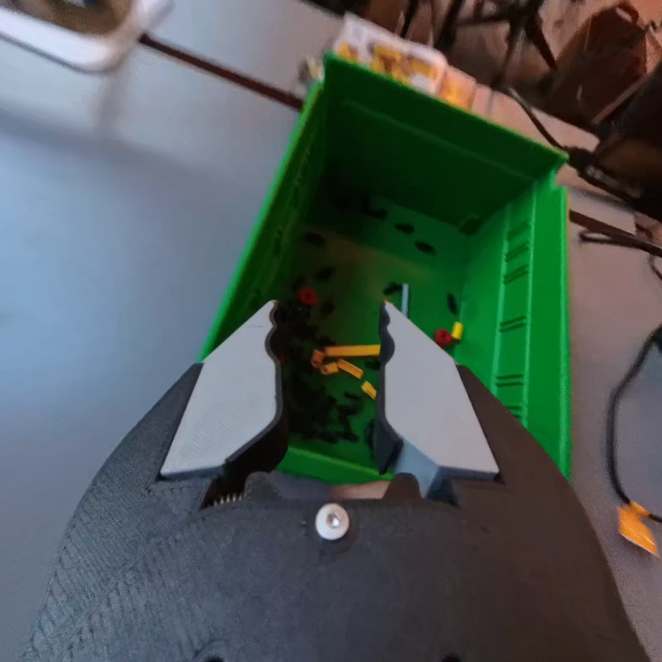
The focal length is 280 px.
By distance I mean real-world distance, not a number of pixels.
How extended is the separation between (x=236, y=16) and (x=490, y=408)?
19.96 inches

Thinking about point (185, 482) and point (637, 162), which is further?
point (637, 162)

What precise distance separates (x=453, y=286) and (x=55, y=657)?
32.4 centimetres

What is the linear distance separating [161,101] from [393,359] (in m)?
0.373

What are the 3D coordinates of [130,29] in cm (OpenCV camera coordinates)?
(-21.5, -32.4, 29.8)

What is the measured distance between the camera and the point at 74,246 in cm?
23.8

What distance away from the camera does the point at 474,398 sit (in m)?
0.081

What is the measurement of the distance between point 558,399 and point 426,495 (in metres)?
0.160

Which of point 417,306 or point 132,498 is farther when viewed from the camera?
point 417,306

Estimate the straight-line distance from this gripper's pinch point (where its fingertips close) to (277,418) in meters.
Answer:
0.089

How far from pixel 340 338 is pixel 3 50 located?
0.428m

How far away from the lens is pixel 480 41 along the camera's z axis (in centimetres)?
161.9

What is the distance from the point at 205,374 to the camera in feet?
0.288

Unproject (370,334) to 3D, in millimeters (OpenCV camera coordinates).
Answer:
(38, 4, 266)

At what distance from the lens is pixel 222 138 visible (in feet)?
0.961

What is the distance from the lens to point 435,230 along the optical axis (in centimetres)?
31.3

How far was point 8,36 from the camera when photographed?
0.269 m

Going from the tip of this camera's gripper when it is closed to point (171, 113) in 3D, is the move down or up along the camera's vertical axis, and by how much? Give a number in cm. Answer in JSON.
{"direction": "up", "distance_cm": 21.1}

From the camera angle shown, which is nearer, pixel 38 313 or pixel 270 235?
pixel 270 235

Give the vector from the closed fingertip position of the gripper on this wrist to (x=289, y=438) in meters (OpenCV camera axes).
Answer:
(-0.034, 0.103, 0.077)

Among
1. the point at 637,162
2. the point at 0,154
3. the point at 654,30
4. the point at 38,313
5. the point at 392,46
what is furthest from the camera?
the point at 654,30

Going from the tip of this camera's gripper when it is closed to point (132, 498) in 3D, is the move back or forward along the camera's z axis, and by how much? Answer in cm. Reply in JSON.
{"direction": "back", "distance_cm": 9.6}

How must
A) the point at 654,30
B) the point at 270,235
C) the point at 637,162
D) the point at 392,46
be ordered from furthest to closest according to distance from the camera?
the point at 654,30 > the point at 637,162 > the point at 392,46 > the point at 270,235

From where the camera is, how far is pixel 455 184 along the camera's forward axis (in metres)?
0.274

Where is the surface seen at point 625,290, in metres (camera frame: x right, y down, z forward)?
(0.368, -0.051, 0.348)

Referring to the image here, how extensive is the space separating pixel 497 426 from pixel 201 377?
0.085 meters

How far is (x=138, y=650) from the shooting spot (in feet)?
0.121
